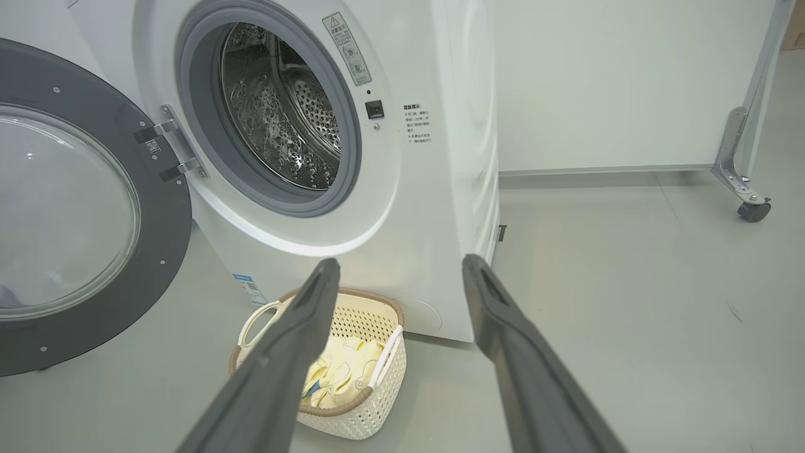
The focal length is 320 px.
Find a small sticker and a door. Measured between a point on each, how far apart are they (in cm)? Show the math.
Small sticker: pixel (153, 146), depth ≈ 51.4 cm
Door: pixel (170, 251), depth ≈ 55.7 cm
Offset across the image ≈ 17.8 cm
Depth offset = 55.7 - 51.4 = 4.3 cm
Total distance = √(offset across the image² + depth offset²) = √(17.8² + 4.3²) = 18.3 cm
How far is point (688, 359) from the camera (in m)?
0.506
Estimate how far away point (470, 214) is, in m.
0.498
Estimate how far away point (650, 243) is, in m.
0.739
